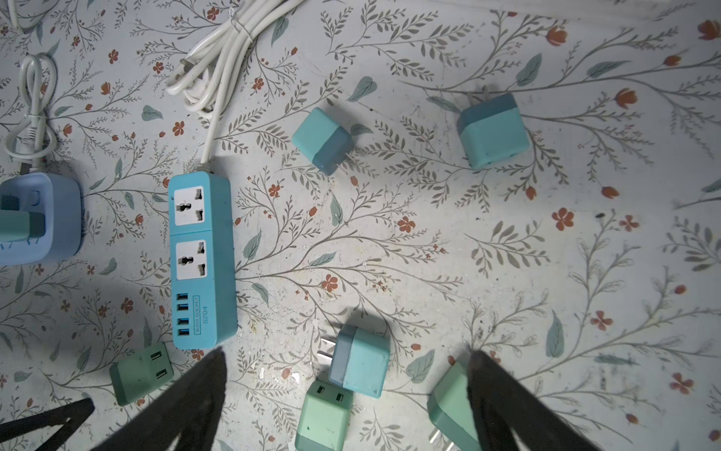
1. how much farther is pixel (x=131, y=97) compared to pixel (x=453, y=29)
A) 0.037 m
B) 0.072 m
B)
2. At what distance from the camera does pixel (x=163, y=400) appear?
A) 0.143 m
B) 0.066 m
B)
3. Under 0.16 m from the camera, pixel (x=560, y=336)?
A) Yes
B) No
B)
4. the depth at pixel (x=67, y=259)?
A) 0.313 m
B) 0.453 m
A)
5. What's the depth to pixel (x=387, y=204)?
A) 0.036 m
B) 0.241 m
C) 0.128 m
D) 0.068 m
B)
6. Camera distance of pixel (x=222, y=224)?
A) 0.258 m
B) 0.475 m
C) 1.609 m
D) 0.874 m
A)
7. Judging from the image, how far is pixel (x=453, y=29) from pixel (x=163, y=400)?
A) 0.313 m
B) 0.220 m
A)
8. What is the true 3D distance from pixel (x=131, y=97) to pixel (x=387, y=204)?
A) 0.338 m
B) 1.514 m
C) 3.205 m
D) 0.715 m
A)
